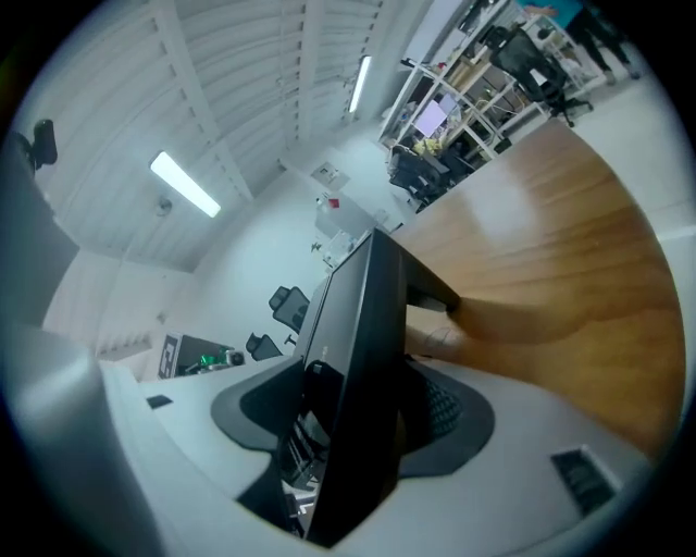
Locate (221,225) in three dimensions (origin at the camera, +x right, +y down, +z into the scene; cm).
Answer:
(-225.7, -87.6, 240.9)

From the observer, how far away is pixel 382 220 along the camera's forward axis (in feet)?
9.236

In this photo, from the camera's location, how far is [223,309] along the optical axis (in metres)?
2.314

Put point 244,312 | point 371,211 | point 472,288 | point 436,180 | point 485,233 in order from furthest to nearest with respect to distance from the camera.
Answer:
point 371,211
point 244,312
point 436,180
point 485,233
point 472,288

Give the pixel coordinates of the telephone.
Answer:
(365, 348)

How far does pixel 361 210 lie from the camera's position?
2358 millimetres

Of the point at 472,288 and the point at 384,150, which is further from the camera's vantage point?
the point at 384,150

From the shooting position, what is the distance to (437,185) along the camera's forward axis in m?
1.804

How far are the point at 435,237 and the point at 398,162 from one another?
216.2 centimetres

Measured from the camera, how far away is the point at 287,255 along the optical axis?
262.1 cm

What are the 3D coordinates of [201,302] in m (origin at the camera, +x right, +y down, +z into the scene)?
(-2.522, 0.481, 2.233)

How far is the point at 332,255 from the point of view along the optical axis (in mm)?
1738

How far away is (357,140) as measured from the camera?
3.069 meters

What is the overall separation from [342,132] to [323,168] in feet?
4.329

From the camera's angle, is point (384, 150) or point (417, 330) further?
point (384, 150)

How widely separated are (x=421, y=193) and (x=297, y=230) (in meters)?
2.284

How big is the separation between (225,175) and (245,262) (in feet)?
4.613

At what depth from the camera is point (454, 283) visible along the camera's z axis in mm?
165
